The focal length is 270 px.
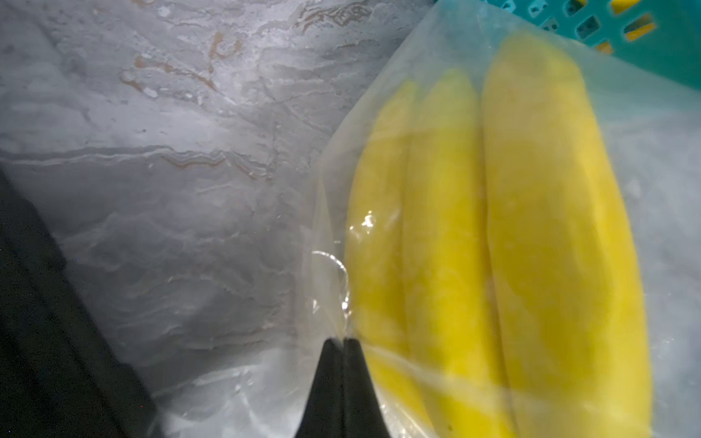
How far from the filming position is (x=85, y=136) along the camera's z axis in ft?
0.366

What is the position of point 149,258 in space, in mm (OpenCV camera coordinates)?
(-85, 15, 115)

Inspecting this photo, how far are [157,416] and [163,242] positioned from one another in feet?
0.210

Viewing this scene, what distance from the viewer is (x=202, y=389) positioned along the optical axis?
11.6 cm

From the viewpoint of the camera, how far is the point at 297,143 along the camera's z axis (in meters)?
0.140

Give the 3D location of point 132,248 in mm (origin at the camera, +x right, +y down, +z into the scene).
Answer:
(-92, 11, 113)

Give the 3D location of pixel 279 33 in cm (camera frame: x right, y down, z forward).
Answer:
(-3.9, -9.6, 14.4)

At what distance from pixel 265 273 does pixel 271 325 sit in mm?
22

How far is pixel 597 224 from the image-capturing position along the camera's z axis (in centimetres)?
8.0

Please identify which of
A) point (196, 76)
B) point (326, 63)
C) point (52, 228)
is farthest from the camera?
point (326, 63)

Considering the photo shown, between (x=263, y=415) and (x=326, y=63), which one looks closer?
(x=263, y=415)

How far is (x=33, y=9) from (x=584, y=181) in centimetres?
22.2

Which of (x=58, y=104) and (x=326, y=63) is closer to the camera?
(x=58, y=104)

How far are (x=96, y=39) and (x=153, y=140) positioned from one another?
5.0cm

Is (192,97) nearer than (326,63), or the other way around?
(192,97)

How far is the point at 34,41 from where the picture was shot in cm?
10.9

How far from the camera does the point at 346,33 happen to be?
158 mm

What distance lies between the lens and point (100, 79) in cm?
11.5

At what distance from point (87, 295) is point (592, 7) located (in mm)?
244

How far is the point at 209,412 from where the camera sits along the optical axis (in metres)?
0.116

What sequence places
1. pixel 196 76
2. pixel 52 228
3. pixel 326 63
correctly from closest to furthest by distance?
pixel 52 228
pixel 196 76
pixel 326 63

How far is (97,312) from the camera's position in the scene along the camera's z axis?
10.7cm

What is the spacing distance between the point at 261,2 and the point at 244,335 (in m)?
0.161
